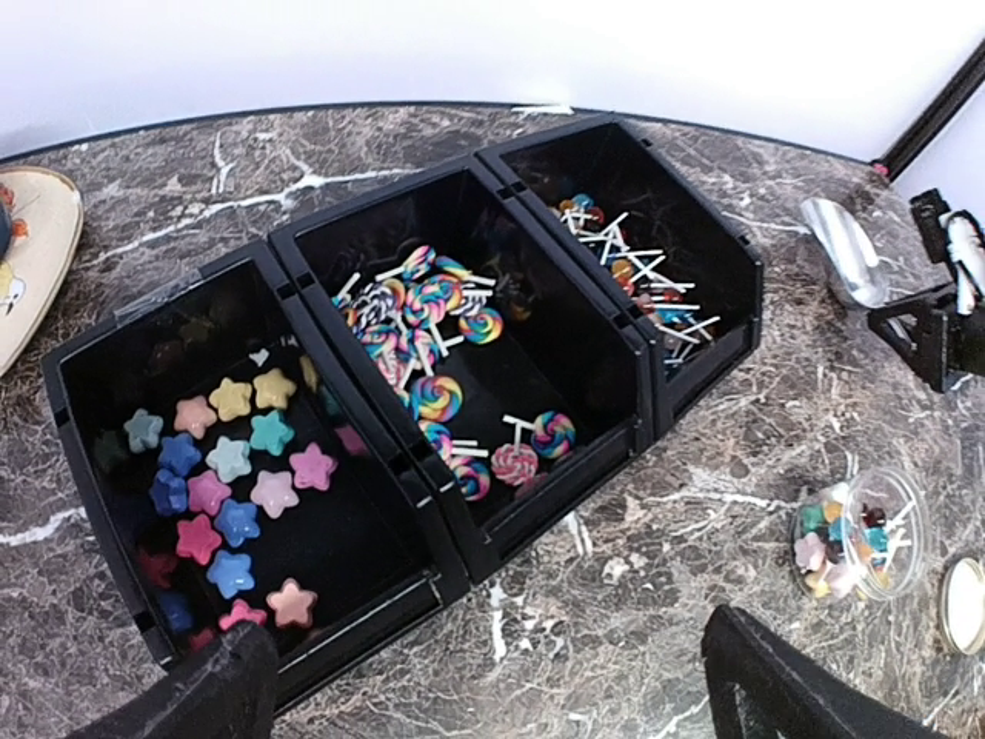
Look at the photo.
the black tray seen at (573,361) offset from gripper (L/R)	1.8 inches right
the black tray seen at (573,361) forward distance from tips along the gripper's axis	7.6 inches
